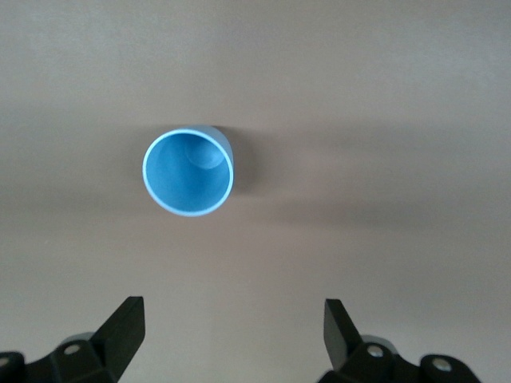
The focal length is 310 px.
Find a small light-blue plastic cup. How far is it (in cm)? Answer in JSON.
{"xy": [188, 163], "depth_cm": 36.2}
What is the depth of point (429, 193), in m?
0.382
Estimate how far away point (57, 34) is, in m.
0.321
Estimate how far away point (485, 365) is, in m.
0.478
